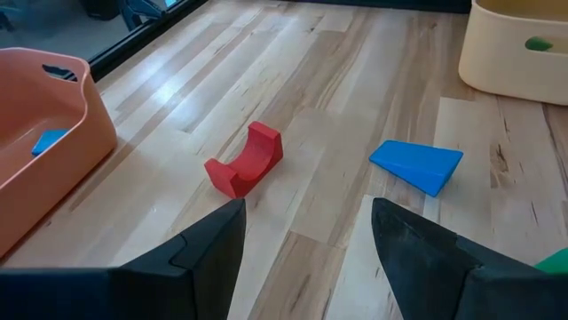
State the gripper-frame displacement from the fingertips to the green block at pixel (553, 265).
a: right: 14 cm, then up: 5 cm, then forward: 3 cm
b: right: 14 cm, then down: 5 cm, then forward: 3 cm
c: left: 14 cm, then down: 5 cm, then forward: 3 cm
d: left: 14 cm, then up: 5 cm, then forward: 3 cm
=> b
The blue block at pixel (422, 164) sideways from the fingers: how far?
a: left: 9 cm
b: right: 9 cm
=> b
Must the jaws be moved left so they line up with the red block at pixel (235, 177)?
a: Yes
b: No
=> a
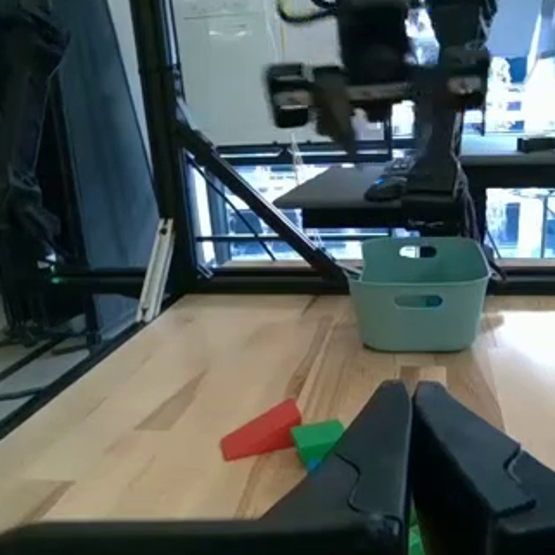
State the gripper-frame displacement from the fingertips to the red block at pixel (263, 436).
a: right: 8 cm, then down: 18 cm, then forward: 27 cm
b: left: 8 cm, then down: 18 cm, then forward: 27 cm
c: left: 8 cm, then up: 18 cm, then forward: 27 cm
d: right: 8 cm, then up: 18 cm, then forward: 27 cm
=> b
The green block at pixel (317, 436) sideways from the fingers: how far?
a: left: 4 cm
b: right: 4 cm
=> a
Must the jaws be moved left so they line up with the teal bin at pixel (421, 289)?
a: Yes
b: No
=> b
